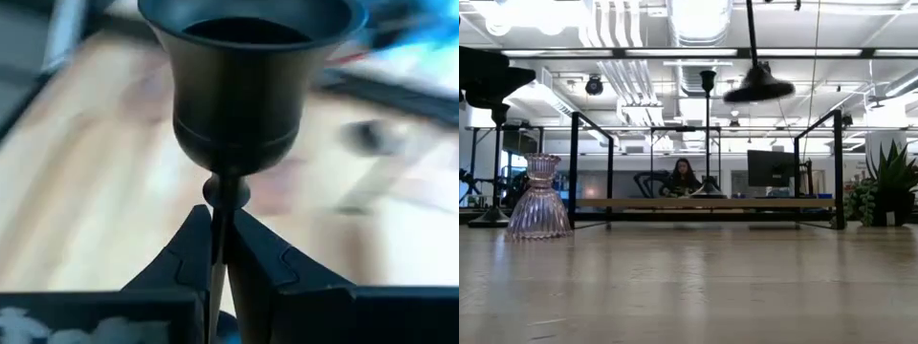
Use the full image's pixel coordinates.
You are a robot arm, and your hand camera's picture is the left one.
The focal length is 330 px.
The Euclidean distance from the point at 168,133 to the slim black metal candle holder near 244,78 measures 416 millimetres.
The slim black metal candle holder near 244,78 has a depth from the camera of 68 millimetres.
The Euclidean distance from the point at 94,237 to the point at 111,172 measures 92 millimetres.
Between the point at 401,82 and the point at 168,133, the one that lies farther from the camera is the point at 401,82.
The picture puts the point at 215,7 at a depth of 91 millimetres.
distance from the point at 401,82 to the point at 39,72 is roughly 632 millimetres
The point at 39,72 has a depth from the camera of 485 millimetres.
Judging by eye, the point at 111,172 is 413 millimetres from the camera.
